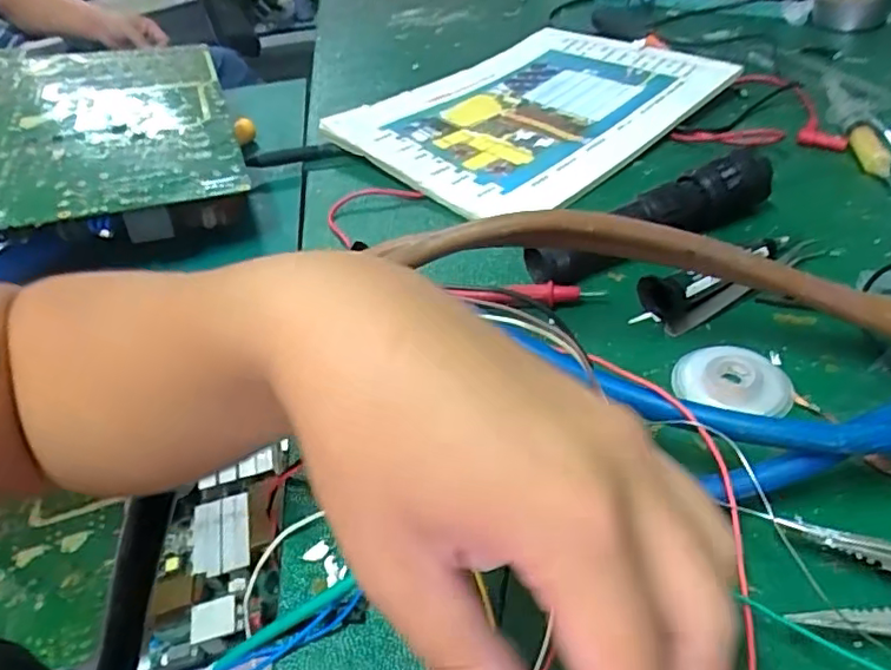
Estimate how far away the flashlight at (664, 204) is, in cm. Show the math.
Edge pixels: (530, 276), (772, 167)
Actual span ≈ 15.8 cm
Span in pixels = √((772 − 530)² + (276 − 167)²) = 265 px
Focal length ≈ 670 px
Depth = focal length × actual span / span in pixels = 670 × 15.8 / 265 = 39.9 cm
